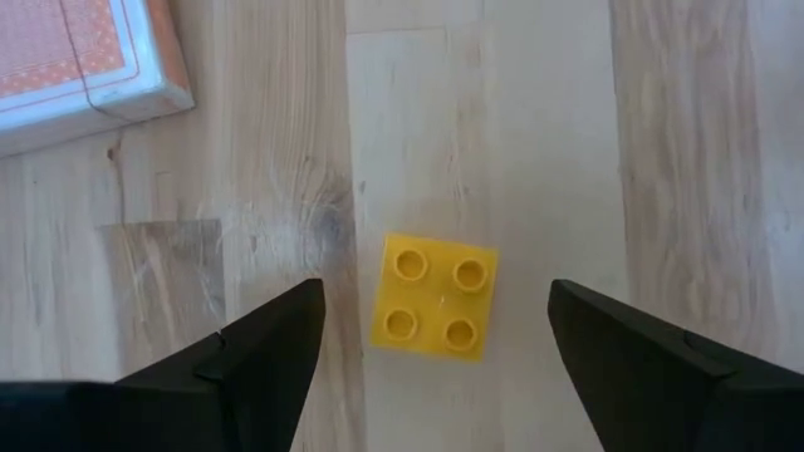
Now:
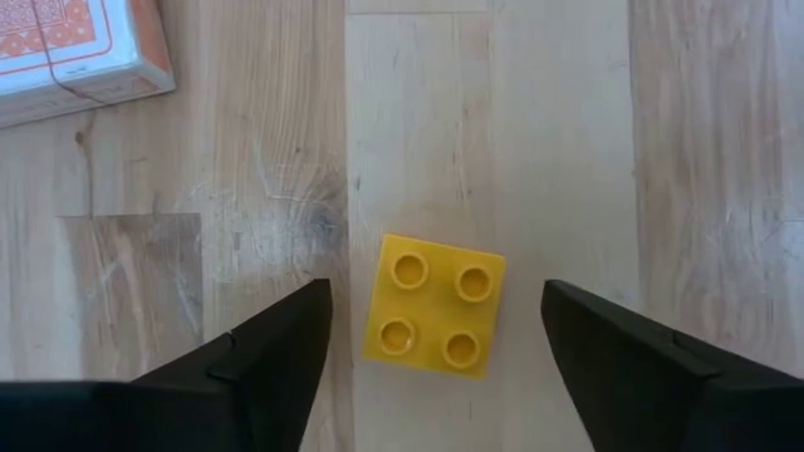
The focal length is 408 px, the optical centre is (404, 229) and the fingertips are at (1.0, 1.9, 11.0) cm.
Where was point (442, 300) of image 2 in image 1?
[441, 290]
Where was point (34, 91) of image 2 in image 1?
[72, 114]
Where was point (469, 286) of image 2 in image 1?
[465, 277]
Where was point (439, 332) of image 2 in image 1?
[439, 319]
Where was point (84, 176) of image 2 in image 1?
[116, 188]
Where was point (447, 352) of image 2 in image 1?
[447, 337]
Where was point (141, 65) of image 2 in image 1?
[164, 87]
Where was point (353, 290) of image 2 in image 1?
[361, 284]
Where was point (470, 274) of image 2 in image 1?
[466, 266]
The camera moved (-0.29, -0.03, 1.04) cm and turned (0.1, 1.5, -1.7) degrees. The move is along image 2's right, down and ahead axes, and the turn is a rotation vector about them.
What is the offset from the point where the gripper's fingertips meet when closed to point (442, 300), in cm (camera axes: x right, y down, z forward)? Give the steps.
Match in image 1: (441, 290)
Lens distortion: small
With the camera's turn undone = (441, 290) rotated by (-0.1, -1.5, 1.7) degrees = (428, 292)
Disparity in x = 428 - 442 = -14 px
Pixels from centre = 428 - 404 = 24 px
Depth = (focal length * move right - pixels from centre * move ahead) / disparity = (408 * (-0.29) - 24 * 1.04) / (-14) = (-118.32 - 24.96) / (-14) = -143.28 / (-14) = 10.2 cm
Right of the camera = (x - centre x) * depth / focal length = (442 - 404) * 10.2 / 408 = 0.9 cm
Down from the camera = (y - centre y) * depth / focal length = (300 - 229) * 10.2 / 408 = 1.8 cm
From the fingertips = (right, down, depth) - fingertips = (0.9, 1.8, 10.2) - (1.0, 1.9, 11.0) = (-0.1, -0.1, -0.8) cm
Would the fingertips close on that exact spot? yes
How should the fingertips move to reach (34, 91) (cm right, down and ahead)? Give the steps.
Match in image 1: (72, 114)
Lens distortion: small
With the camera's turn undone = (72, 114) rotated by (-0.1, -1.5, 1.7) degrees = (58, 102)
Disparity in x = 58 - 34 = 24 px
Pixels from centre = 58 - 404 = -346 px
Depth = (focal length * move right - pixels from centre * move ahead) / disparity = (408 * (-0.29) - (-346) * 1.04) / 24 = (-118.32 - (-359.84)) / 24 = 241.52 / 24 = 10.1 cm
Right of the camera: about -9.3 cm
Down from the camera: about -3.5 cm
From the fingertips = (right, down, depth) - fingertips = (-9.3, -3.5, 10.1) - (1.0, 1.9, 11.0) = (-10.3, -5.4, -0.9) cm
Would the fingertips close on that exact spot? no
